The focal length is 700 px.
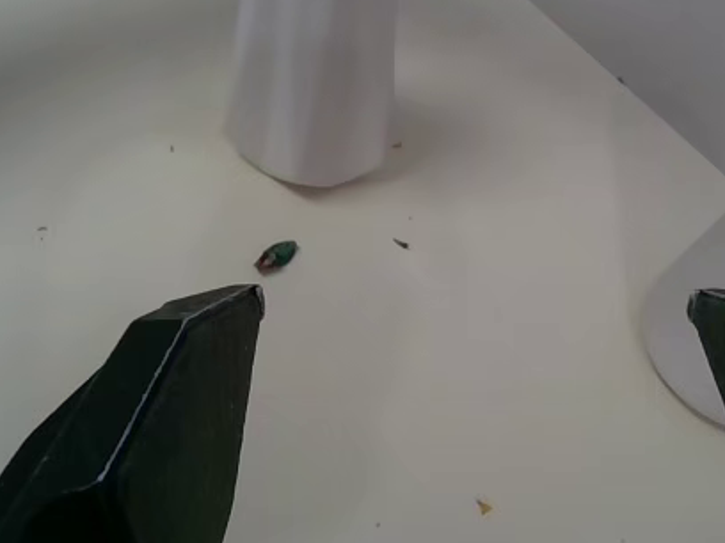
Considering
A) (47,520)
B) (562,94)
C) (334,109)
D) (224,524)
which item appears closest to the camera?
(47,520)

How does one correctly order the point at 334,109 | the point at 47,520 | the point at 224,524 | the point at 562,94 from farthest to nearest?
the point at 562,94 > the point at 334,109 > the point at 224,524 > the point at 47,520

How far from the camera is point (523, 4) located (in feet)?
1.515

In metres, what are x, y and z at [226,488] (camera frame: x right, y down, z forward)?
(-0.017, 0.027, 0.089)

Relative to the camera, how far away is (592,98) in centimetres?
41.9

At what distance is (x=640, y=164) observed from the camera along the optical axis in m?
0.390

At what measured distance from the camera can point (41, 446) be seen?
2.56 inches

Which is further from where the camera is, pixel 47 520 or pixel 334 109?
pixel 334 109

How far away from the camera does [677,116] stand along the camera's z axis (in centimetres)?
42.1

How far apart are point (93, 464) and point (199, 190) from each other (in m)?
0.270

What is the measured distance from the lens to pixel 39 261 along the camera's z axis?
0.287 m

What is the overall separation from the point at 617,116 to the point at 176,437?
0.397 metres

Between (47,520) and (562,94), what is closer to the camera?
(47,520)

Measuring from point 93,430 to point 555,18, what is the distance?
0.462 m

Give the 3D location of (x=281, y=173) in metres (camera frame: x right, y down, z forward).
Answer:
(-0.035, -0.044, 0.312)

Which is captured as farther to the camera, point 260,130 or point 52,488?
point 260,130

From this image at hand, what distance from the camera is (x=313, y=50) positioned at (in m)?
0.267

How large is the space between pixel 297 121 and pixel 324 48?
0.117 ft

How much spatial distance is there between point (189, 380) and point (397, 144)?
297 millimetres

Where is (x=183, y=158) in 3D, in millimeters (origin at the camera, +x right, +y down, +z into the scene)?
(-82, -53, 331)

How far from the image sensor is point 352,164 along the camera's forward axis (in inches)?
12.57

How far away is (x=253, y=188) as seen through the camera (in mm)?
327

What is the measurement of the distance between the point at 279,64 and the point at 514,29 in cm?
22.8
